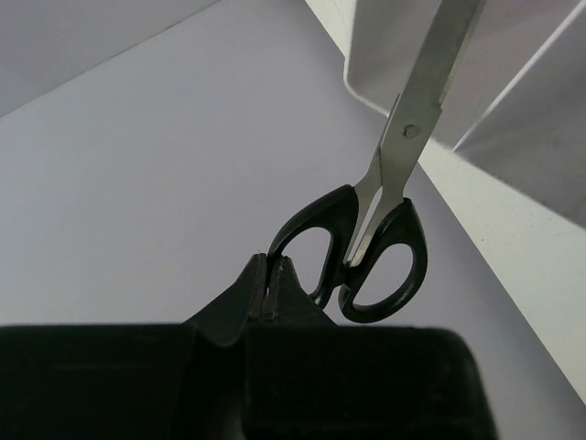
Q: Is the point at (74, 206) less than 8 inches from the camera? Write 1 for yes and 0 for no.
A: 0
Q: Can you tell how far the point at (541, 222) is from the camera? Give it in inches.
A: ~11.3 inches.
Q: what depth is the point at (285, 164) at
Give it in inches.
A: ~18.3 inches.
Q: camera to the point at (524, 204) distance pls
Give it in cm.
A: ~29.4 centimetres.
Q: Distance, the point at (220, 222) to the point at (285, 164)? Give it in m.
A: ~0.111 metres.
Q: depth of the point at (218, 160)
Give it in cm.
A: ~47.0 centimetres.
